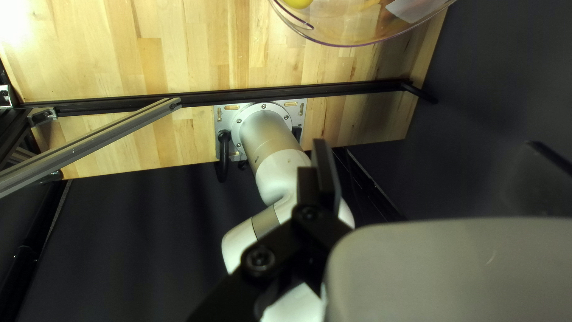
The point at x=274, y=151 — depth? 47.7 centimeters
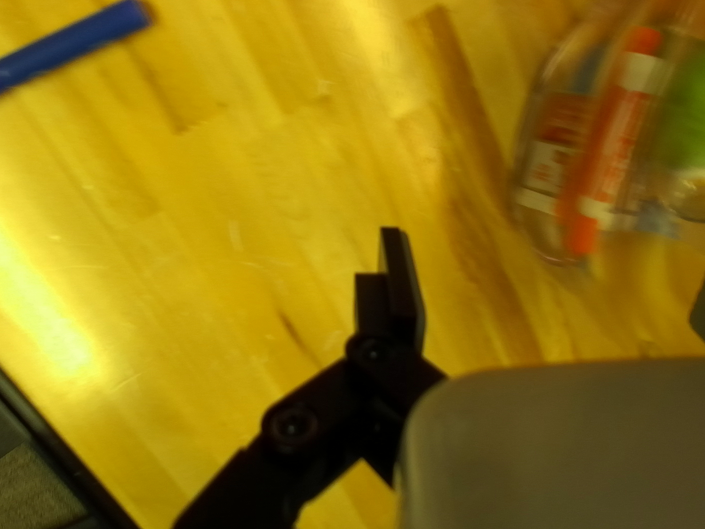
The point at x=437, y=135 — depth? 39.1 centimeters
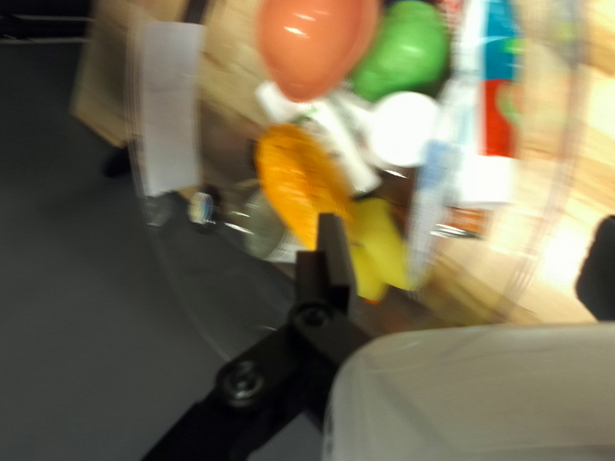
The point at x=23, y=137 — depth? 57.1 centimeters
